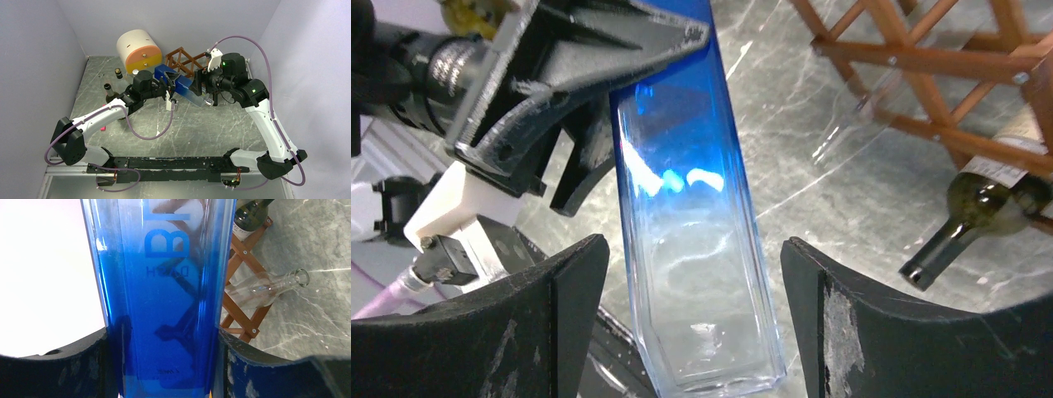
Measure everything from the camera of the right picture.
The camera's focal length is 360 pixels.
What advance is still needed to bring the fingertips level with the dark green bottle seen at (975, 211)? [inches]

5.0 inches.

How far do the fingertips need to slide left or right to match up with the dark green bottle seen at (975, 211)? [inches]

10.3 inches right.

